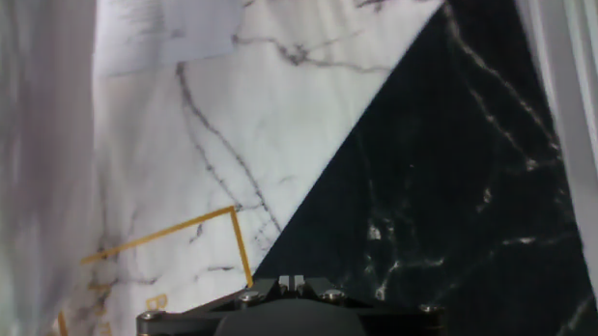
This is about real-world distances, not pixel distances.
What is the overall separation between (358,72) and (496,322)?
28.1cm

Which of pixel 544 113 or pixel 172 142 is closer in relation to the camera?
pixel 172 142

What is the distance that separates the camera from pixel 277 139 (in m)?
0.42

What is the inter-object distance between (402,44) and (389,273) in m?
0.23

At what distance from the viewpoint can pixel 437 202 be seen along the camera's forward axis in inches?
16.98

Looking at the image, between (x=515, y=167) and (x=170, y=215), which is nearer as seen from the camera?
(x=170, y=215)

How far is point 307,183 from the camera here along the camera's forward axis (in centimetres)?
41.9

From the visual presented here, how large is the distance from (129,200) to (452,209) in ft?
1.01

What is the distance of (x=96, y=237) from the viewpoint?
0.40m

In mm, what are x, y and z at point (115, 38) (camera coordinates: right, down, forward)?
(-169, -120, 404)

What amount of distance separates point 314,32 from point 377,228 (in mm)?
200

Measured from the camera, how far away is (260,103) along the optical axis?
41.6cm

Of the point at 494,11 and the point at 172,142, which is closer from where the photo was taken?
the point at 172,142

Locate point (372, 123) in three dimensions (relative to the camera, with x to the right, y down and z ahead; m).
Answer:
(0.072, -0.044, 0.426)

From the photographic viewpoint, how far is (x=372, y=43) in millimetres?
427

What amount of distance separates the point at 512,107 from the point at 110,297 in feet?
1.39

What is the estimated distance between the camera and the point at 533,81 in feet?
1.45

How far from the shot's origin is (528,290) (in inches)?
17.29

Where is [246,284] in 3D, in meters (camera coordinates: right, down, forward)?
(-0.049, 0.109, 0.410)

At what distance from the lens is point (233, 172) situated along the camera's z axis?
0.41 meters

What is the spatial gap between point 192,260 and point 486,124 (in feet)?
1.03
